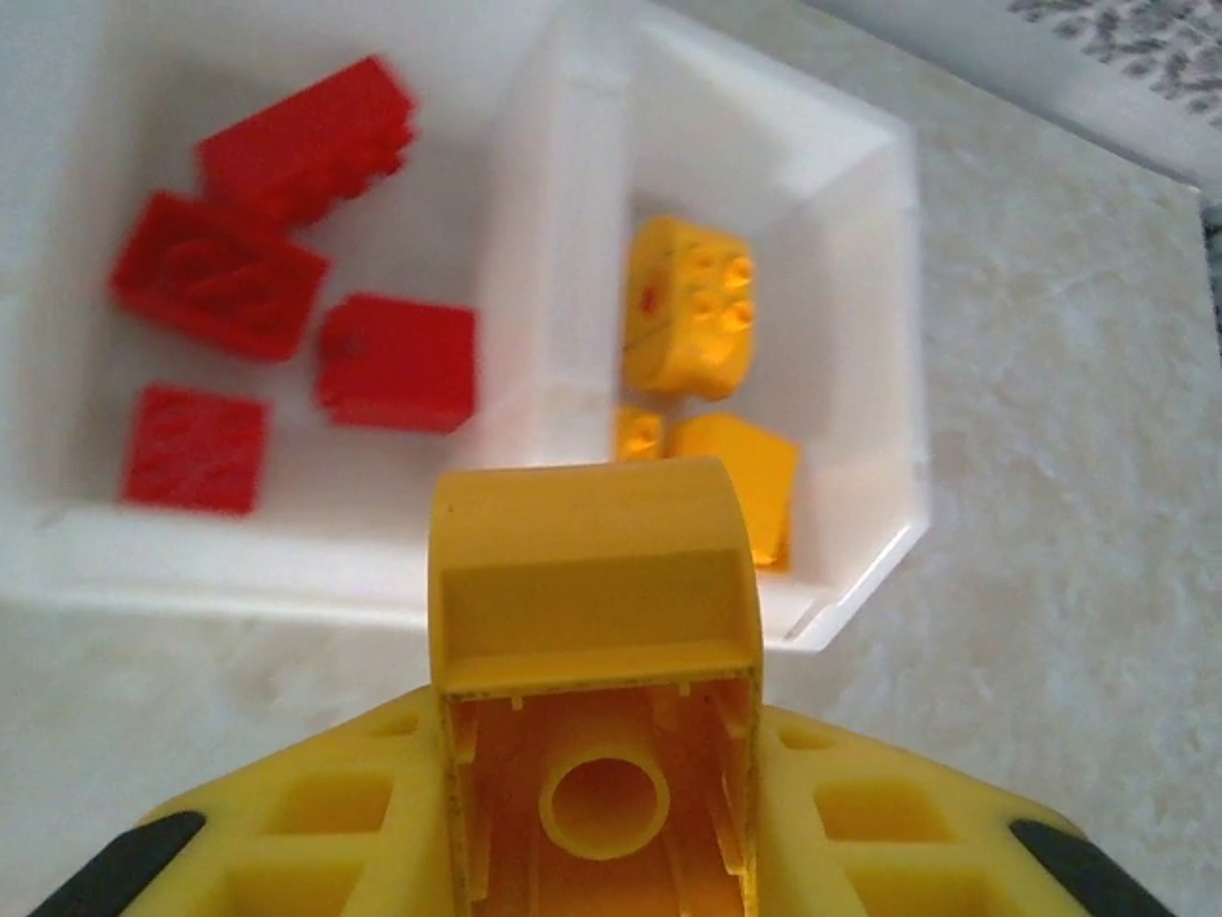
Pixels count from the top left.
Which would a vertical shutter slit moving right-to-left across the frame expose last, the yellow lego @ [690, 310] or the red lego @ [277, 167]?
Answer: the red lego
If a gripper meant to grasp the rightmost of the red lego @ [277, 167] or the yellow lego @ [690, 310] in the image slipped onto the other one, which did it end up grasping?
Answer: the red lego
